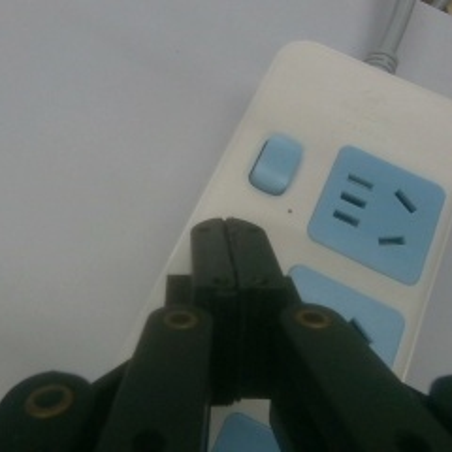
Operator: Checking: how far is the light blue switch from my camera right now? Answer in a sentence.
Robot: It's roughly 0.13 m from the lens.
